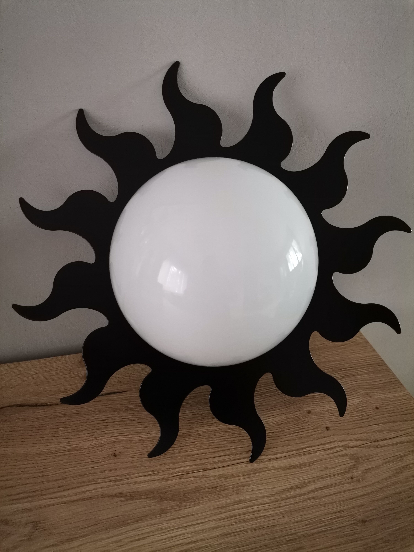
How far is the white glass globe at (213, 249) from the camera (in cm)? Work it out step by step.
Endpoints: (109, 262), (318, 262)
Real size ≈ 24.0 cm
Apparent size = 318 - 109 = 209 px
Focal length ≈ 410 px
Distance = focal length × real size / apparent size = 410 × 24.0 / 209 = 47.1 cm
